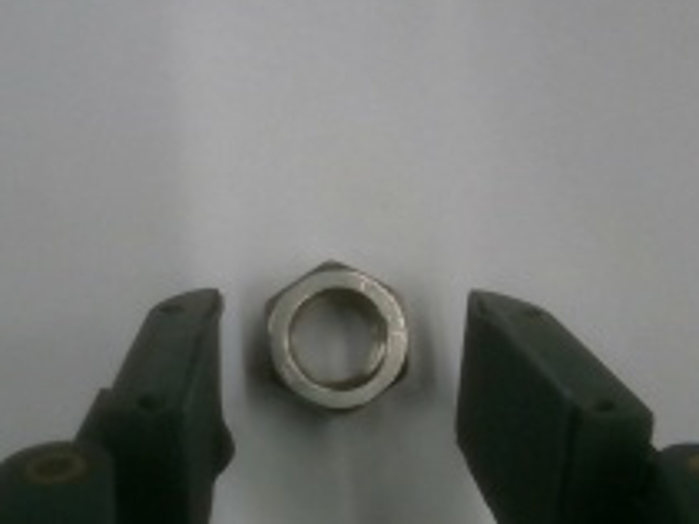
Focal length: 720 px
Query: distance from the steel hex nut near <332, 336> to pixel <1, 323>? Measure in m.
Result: Around 0.055 m.
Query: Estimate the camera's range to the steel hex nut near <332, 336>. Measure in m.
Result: I'd estimate 0.118 m.
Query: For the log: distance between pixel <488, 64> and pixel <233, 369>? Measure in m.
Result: Close to 0.068 m.
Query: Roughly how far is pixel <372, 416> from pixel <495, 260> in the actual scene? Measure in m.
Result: They're about 0.033 m apart.
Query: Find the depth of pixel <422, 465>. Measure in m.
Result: Looks like 0.117 m.
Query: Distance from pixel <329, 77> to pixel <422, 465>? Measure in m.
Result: ~0.067 m
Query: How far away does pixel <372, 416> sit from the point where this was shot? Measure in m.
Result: Looks like 0.118 m.
